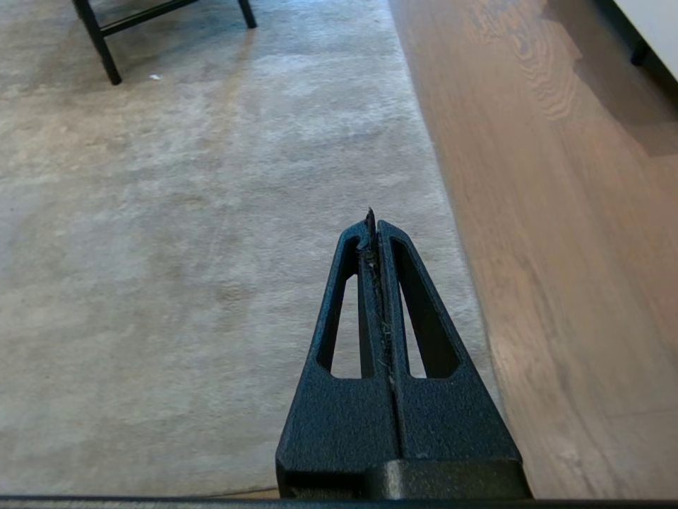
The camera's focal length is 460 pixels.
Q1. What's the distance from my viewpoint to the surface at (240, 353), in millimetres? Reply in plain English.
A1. The estimated depth of the surface at (240, 353) from the camera is 781mm.

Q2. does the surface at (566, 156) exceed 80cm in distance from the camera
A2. yes

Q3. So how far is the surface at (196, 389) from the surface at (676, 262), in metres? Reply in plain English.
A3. The surface at (676, 262) lies at a distance from the surface at (196, 389) of about 0.872m.

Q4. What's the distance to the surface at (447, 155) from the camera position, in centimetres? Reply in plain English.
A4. The camera is separated from the surface at (447, 155) by 99.2cm.

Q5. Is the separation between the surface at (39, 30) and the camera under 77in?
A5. yes

